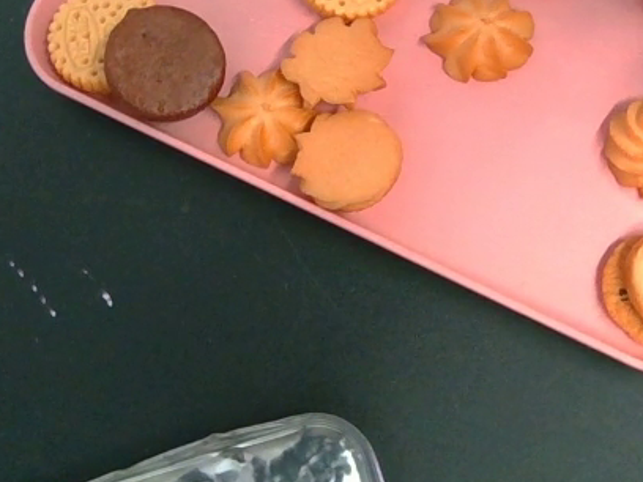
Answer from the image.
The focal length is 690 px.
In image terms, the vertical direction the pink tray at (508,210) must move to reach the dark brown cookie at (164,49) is up.
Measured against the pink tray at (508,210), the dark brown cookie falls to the left in the image.
